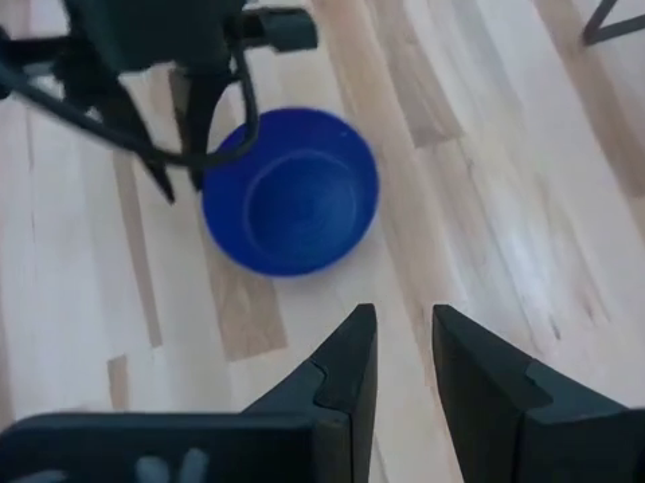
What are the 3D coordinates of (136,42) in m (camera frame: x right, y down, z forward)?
(-0.074, -0.080, 0.182)

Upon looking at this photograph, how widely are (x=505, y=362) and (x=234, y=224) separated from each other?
0.915 feet

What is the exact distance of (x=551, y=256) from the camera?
294 millimetres

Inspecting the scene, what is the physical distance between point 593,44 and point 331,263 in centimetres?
27.0

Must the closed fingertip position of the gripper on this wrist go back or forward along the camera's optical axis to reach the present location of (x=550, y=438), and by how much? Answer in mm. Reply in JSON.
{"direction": "back", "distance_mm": 58}

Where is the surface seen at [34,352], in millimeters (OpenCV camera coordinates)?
(-213, 82, 342)

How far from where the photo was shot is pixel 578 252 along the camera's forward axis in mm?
291

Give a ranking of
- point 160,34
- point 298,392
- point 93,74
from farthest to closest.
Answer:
point 93,74, point 160,34, point 298,392

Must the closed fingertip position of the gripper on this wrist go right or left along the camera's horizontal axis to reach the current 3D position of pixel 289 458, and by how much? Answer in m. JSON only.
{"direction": "left", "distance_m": 0.023}

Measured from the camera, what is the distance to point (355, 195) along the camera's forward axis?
329mm

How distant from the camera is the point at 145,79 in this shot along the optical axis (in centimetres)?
38.5

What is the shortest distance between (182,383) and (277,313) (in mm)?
83

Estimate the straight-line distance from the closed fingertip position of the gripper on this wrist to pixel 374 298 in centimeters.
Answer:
20.3

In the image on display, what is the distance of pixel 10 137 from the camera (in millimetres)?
392

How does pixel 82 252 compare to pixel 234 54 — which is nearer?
pixel 234 54

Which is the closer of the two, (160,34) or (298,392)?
(298,392)

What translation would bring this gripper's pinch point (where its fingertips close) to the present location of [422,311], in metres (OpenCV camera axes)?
(0.050, 0.030, 0.193)

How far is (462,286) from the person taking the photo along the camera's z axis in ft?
0.983

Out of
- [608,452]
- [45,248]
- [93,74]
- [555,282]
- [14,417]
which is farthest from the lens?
[45,248]

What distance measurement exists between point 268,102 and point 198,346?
198mm

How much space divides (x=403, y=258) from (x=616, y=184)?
164 millimetres

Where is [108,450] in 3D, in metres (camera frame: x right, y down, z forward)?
(-0.018, 0.018, 0.038)

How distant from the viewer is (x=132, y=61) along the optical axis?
0.613 feet

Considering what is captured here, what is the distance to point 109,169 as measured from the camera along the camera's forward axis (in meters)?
0.369

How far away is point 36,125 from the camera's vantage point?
391 millimetres

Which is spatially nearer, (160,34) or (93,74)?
(160,34)

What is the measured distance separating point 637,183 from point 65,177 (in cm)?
44.4
